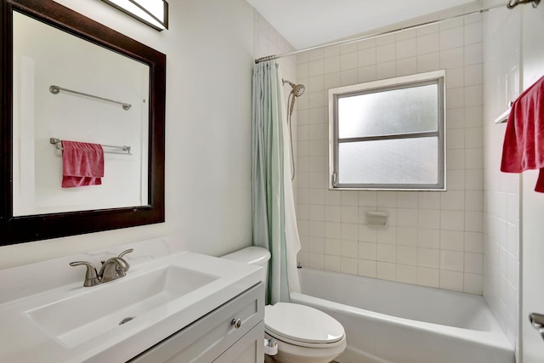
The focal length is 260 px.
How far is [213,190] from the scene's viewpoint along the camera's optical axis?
64.0 inches

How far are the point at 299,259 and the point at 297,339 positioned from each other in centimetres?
136

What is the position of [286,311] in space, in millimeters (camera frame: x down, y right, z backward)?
(812, 88, -1609)

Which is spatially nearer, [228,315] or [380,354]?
[228,315]

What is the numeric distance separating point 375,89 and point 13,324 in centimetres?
268

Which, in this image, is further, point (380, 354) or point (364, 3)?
point (364, 3)

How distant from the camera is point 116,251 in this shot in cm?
108

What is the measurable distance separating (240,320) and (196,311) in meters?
0.24

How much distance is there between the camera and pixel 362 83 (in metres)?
2.38

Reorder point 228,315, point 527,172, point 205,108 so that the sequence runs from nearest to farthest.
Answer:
point 228,315
point 527,172
point 205,108

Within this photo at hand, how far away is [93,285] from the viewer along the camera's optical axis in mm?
949

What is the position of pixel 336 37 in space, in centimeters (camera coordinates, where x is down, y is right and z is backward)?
(-138, 61, -247)

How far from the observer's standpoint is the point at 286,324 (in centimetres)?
148

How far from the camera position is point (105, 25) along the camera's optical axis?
1065 millimetres

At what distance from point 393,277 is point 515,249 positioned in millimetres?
1097

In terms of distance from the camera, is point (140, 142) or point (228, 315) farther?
point (140, 142)

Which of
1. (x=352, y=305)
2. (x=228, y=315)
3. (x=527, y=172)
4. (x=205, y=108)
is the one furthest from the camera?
(x=352, y=305)

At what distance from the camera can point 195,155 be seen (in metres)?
1.50

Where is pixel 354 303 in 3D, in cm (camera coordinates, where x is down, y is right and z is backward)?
(110, 75, -234)

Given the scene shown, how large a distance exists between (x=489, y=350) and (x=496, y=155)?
1.11 metres

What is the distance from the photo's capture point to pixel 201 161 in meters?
1.53

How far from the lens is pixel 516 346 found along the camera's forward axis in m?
1.30

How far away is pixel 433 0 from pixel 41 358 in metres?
2.78
